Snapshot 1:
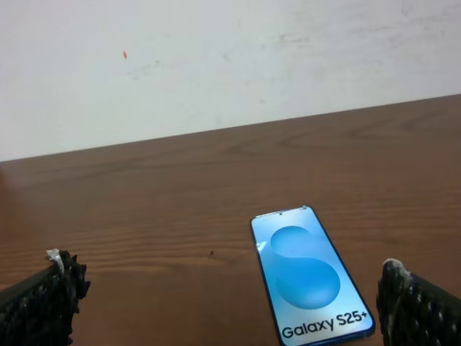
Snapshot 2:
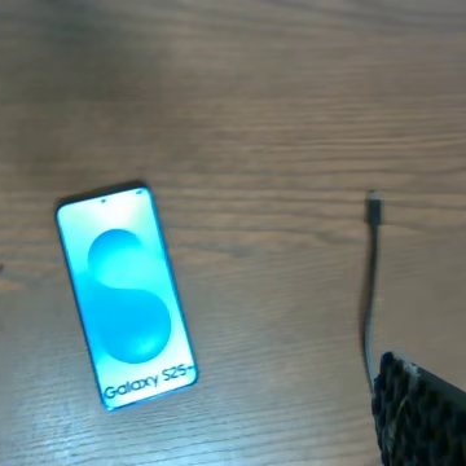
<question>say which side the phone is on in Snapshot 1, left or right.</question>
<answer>right</answer>
